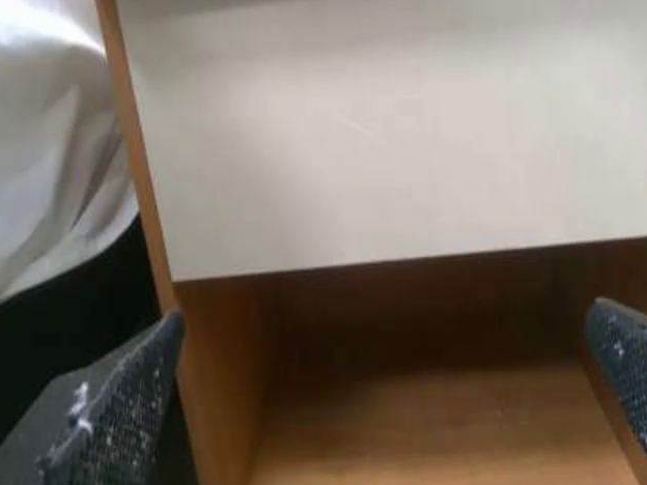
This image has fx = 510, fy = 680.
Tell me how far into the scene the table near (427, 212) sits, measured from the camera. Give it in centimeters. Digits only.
34
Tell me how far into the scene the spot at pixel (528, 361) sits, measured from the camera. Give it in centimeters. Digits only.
59
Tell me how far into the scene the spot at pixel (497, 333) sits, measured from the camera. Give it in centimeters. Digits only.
64
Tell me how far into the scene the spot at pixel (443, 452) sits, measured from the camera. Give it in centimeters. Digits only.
51
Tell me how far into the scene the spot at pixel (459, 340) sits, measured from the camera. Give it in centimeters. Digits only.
64
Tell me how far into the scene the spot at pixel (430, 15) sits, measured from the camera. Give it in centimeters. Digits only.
30
